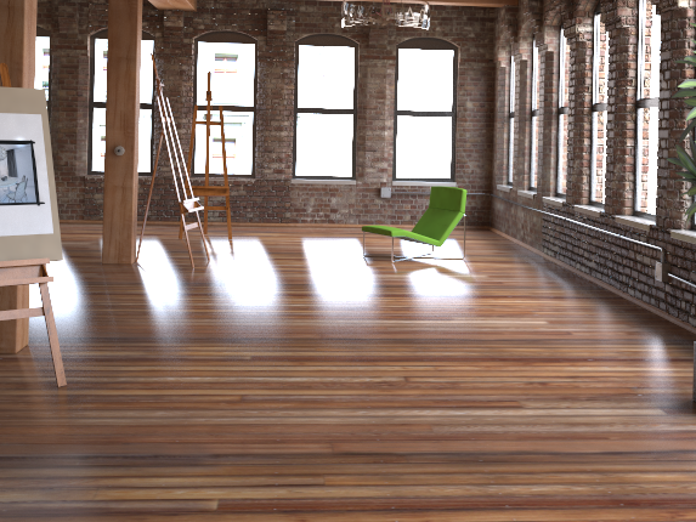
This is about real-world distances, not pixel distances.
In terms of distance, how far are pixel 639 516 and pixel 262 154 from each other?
484 inches

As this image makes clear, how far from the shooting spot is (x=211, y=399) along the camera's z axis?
18.4 feet

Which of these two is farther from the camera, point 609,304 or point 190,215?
point 190,215

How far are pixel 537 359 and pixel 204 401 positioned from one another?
85.5 inches

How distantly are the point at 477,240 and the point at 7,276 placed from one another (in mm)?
9132

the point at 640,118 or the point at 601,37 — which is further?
the point at 601,37

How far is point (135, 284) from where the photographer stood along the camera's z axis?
9.63m

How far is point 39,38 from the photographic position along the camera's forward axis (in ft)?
51.2

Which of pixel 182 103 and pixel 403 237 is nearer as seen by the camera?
pixel 403 237

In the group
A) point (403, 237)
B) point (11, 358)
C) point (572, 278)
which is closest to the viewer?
point (11, 358)

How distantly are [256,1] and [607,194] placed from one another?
24.4 feet

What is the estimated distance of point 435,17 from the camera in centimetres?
1559

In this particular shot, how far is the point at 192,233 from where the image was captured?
14.4 metres

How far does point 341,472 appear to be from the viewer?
14.6 feet

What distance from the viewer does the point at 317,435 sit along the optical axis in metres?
4.98

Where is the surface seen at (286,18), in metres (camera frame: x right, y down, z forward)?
(-0.90, -3.48, 15.32)

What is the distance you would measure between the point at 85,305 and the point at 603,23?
5.28 metres

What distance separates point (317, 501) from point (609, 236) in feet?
20.7

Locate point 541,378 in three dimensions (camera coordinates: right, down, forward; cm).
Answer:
(110, 66, 616)

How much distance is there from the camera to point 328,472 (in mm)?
4441

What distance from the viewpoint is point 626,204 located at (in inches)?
377

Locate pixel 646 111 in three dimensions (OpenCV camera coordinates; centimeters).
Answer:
(262, -130, 921)

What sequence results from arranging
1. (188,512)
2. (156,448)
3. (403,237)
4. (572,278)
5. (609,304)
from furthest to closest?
(403,237), (572,278), (609,304), (156,448), (188,512)
